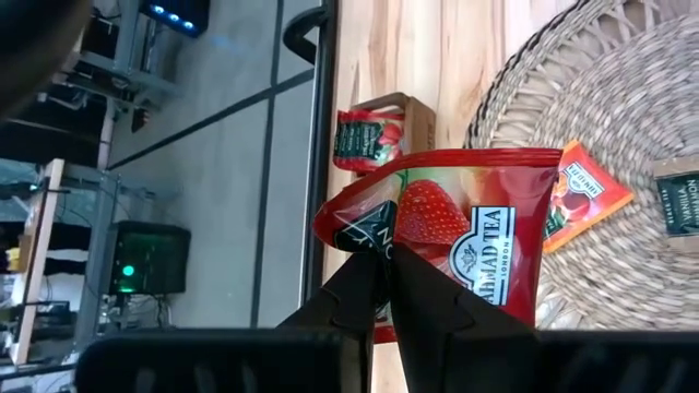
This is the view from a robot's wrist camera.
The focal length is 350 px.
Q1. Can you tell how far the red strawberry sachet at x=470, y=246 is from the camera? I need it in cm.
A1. 10.3

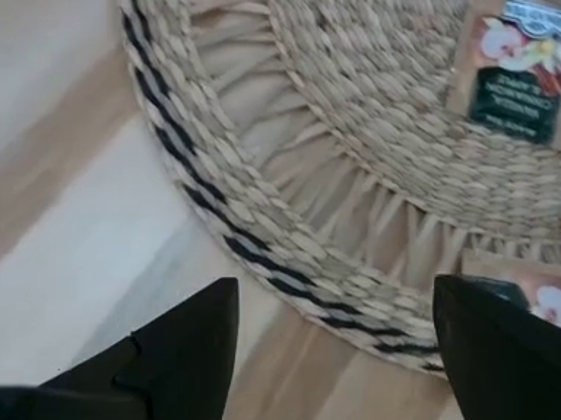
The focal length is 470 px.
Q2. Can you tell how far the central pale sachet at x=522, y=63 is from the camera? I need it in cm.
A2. 21.7

